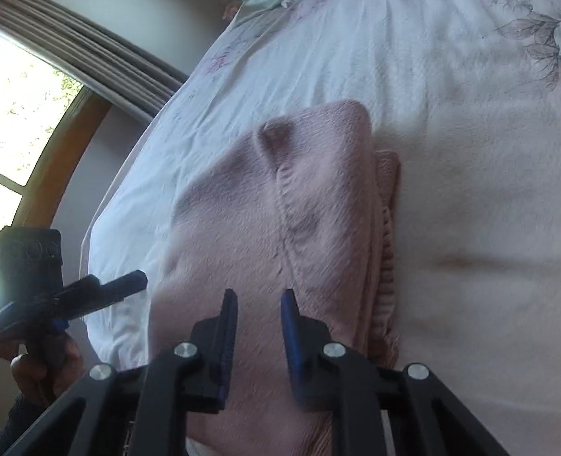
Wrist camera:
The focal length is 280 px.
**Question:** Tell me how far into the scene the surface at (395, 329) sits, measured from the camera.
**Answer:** 14.6 centimeters

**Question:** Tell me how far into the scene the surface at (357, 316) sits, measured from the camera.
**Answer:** 13.7 centimeters

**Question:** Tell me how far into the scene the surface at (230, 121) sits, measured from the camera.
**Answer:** 41.9 centimeters

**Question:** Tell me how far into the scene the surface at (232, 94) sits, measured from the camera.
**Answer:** 46.7 centimeters

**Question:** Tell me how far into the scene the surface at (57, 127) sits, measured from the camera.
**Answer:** 98.9 centimeters

